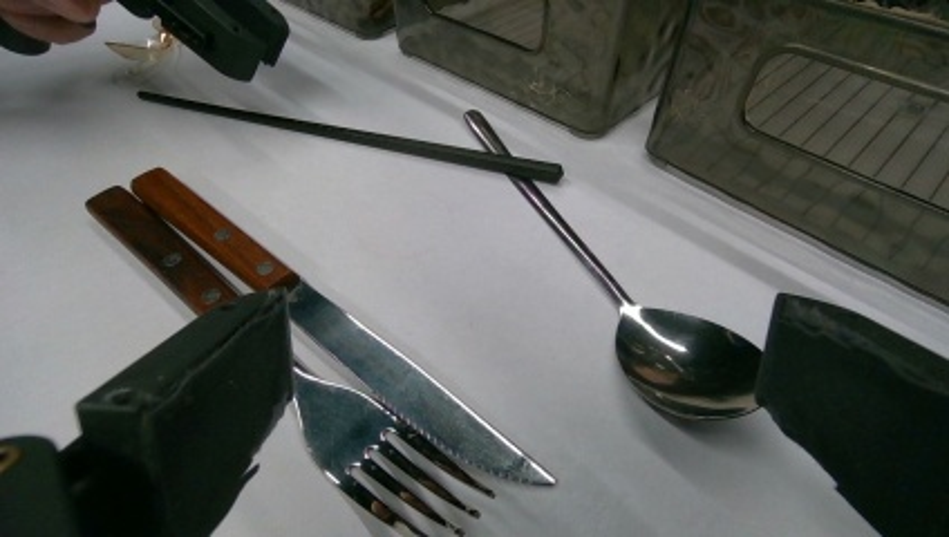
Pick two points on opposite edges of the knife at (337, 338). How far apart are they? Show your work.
Actual span: about 1.4 cm
Endpoints: (328, 351), (354, 318)
Apparent span = sqrt((354 - 328)^2 + (351 - 318)^2) = 42 px
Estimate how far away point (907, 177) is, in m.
0.202
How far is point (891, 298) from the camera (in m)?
0.164
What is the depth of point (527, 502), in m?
0.125
